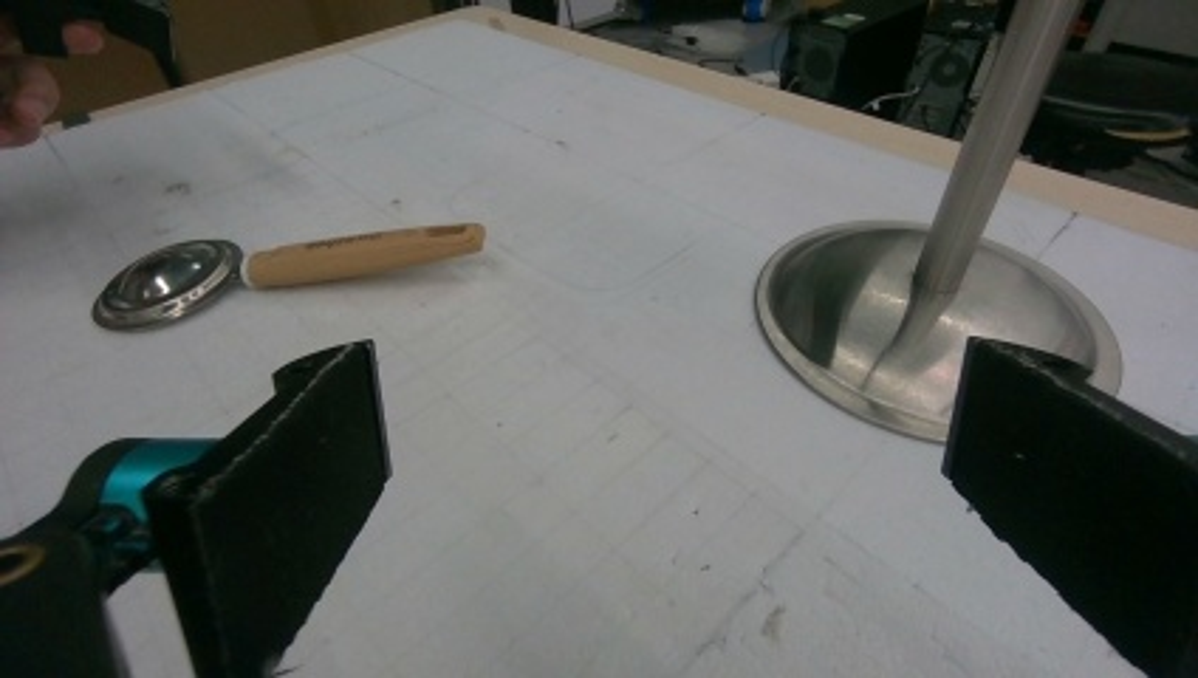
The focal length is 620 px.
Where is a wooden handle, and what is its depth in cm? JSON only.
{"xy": [371, 252], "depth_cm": 29.9}
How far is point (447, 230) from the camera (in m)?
0.30
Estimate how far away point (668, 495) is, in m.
0.21
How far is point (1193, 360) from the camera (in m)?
0.25
